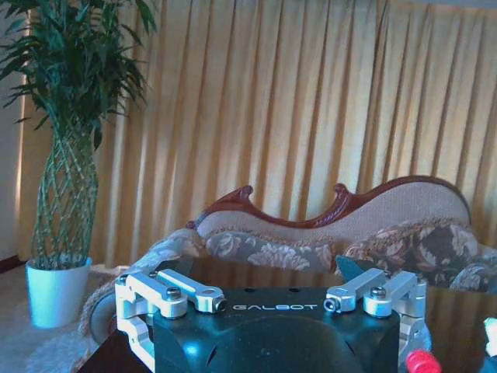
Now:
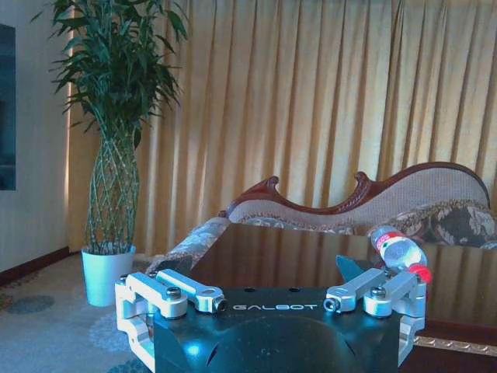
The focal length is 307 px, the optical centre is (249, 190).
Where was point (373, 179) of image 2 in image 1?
[353, 191]
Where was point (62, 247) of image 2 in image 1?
[10, 256]
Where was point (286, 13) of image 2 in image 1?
[267, 11]
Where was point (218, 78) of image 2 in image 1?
[192, 76]
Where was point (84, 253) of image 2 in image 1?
[29, 268]
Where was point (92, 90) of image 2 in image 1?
[43, 82]
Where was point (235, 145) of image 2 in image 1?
[209, 149]
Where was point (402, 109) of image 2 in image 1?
[384, 118]
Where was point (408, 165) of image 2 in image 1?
[389, 178]
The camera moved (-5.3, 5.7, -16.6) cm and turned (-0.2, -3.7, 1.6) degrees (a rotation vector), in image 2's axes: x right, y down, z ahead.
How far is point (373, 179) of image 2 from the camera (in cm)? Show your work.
Match in image 1: (353, 191)
Lens distortion: small
Corrected for the turn = (353, 191) rotated by (0.2, 3.7, -1.6) degrees = (376, 187)
Disparity in y = 187 - 179 = 8 px, too small to triangulate
Depth ≈ 240.9 cm
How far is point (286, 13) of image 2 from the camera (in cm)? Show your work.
Match in image 1: (267, 11)
Lens distortion: small
Corrected for the turn = (267, 11) rotated by (0.2, 3.7, -1.6) degrees = (282, 8)
Disparity in y = 8 - 13 = -5 px, too small to triangulate
Depth ≈ 243.6 cm
